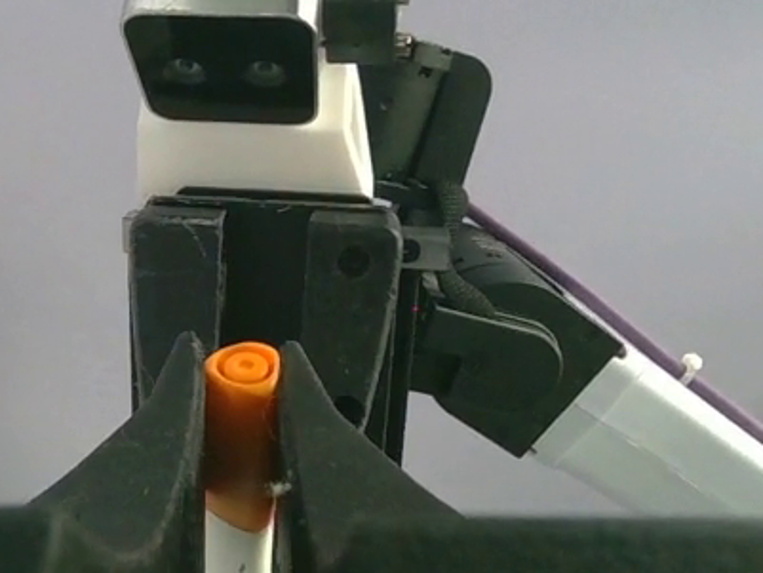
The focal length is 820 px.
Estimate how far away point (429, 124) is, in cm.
26.7
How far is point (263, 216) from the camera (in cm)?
19.4
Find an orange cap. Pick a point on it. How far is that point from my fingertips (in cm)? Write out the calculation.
Where the fingertips would meet: pixel (250, 355), depth ≈ 14.9 cm
Orange cap: pixel (244, 366), depth ≈ 12.7 cm
Forward = object depth - fingertip depth = 12.7 - 14.9 = -2.2 cm
Right of the fingertips ≈ -0.1 cm
Down from the fingertips ≈ -0.1 cm
Total distance = √(forward² + right² + down²) = √((-2.2)² + (-0.1)² + (-0.1)²) = 2.2 cm
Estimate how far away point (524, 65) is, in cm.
63.5
